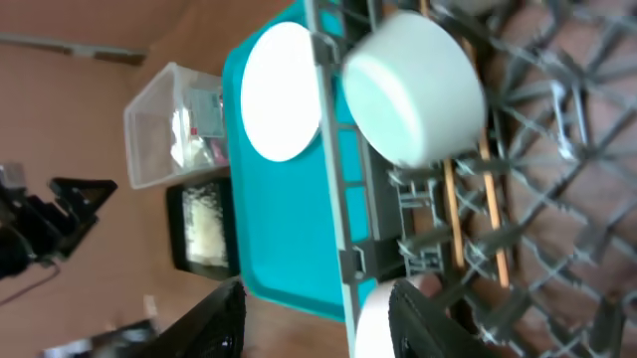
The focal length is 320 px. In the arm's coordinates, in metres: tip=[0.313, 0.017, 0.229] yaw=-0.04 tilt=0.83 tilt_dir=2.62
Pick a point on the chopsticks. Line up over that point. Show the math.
Chopsticks: pixel (455, 211)
Going straight down, the gripper lands at: (515, 207)
Gap right in the picture ≈ -0.041 m
Gap up in the picture ≈ -0.007 m
Picture right, in the arm's axes = (cos(yaw), sin(yaw)) = (cos(-0.04), sin(-0.04)) = (0.999, -0.040)
Picture up, in the arm's axes = (-sin(yaw), cos(yaw)) = (0.040, 0.999)
Move = gap right * picture right + gap up * picture up = -0.041 * (0.999, -0.040) + (-0.007) * (0.040, 0.999) = (-0.041, -0.005) m
Goal = tip + move = (0.313, 0.017) + (-0.041, -0.005) = (0.272, 0.012) m
Distance to move = sqrt((-0.041)^2 + (-0.005)^2) = 0.041 m
Lined up already (within 0.02 m)? 0.041 >= 0.02, so no
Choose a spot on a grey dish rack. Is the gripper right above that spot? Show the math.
Grey dish rack: pixel (567, 229)
Going straight down, the gripper lands at: (515, 207)
Gap right in the picture ≈ 0.035 m
Gap up in the picture ≈ -0.013 m
Picture right, in the arm's axes = (cos(yaw), sin(yaw)) = (cos(-0.04), sin(-0.04)) = (0.999, -0.040)
Picture up, in the arm's axes = (-sin(yaw), cos(yaw)) = (0.040, 0.999)
Move = gap right * picture right + gap up * picture up = 0.035 * (0.999, -0.040) + (-0.013) * (0.040, 0.999) = (0.034, -0.014) m
Goal = tip + move = (0.313, 0.017) + (0.034, -0.014) = (0.347, 0.003) m
Distance to move = sqrt(0.034^2 + (-0.014)^2) = 0.037 m
Lined up (within 0.02 m)? 0.037 >= 0.02, so no
